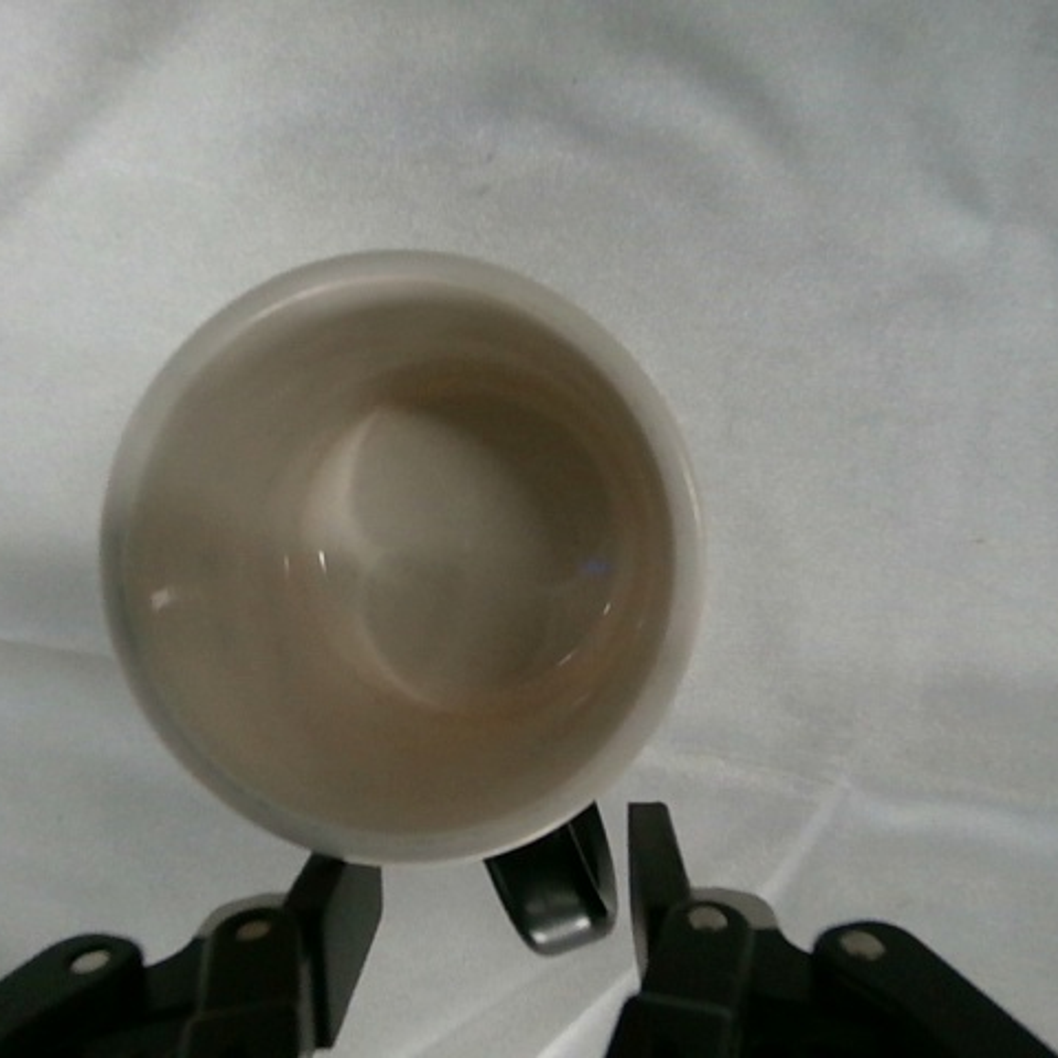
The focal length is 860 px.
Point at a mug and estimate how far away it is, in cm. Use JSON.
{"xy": [400, 552], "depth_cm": 20.3}
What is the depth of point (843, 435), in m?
0.242
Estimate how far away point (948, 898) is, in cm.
25.1
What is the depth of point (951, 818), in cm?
25.0
